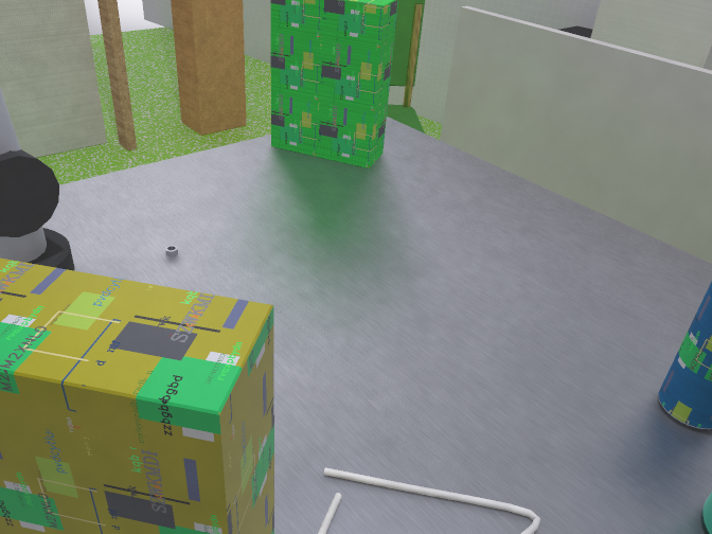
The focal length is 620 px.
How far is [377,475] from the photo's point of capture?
0.454m

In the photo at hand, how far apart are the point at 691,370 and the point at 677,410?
0.137 feet

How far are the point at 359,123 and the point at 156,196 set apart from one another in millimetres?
293

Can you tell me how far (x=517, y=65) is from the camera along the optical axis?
109.4 centimetres

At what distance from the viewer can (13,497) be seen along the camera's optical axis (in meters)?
0.253

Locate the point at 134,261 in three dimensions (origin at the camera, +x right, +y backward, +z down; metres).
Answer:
(-0.238, -0.659, -0.006)

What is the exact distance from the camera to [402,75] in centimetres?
223.9

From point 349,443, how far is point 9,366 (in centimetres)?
30.5

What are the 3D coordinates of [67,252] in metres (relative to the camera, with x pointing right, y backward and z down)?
(-0.285, -0.608, -0.014)

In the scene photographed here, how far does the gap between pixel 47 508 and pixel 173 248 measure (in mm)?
447

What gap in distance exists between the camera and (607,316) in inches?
25.10

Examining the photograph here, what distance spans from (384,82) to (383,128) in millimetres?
75

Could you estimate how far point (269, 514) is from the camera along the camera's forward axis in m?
0.317

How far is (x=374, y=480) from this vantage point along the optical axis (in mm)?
444

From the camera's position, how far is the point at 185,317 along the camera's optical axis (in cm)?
24.1

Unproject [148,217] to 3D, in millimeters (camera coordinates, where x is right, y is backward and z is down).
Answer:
(-248, -737, -59)

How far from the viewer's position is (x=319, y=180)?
0.851 metres
